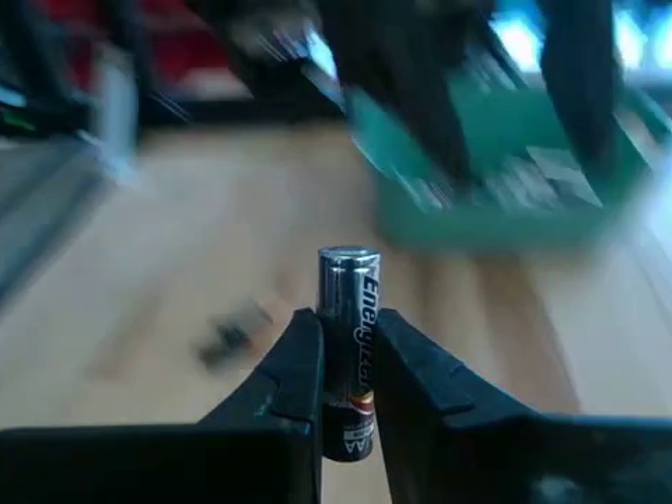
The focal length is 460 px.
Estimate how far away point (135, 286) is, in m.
0.354
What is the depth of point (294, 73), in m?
0.197
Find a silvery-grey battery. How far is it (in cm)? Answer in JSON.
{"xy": [347, 349], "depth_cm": 9.6}
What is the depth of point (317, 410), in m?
0.064
